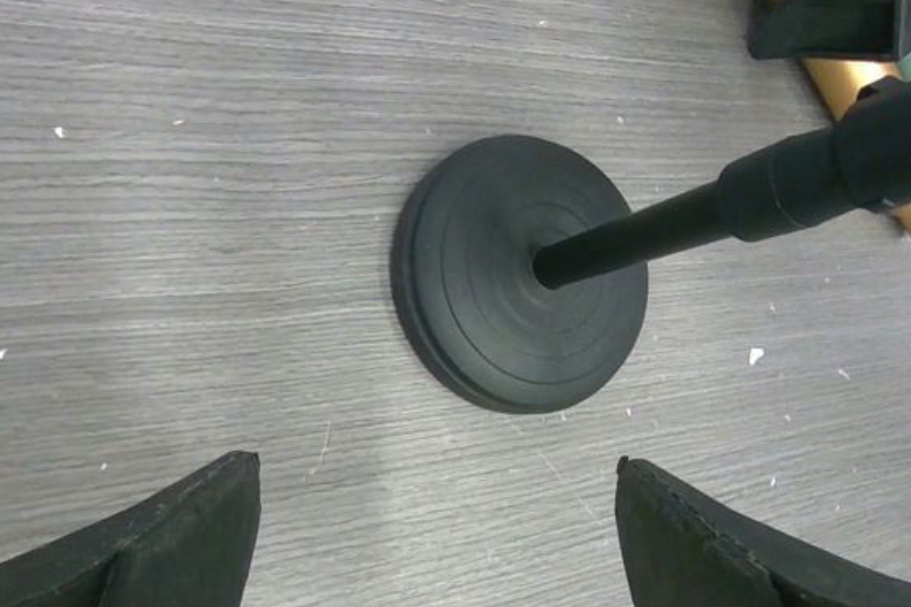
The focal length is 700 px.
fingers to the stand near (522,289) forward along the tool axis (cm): 11
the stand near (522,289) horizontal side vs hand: right
